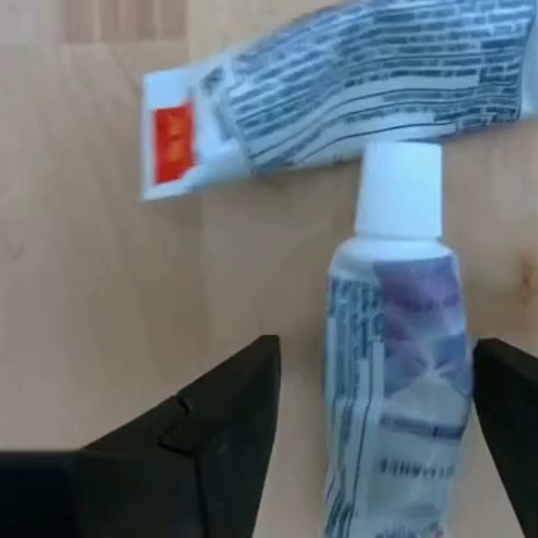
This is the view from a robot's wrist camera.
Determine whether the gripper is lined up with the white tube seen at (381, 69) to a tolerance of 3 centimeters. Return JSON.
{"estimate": false}
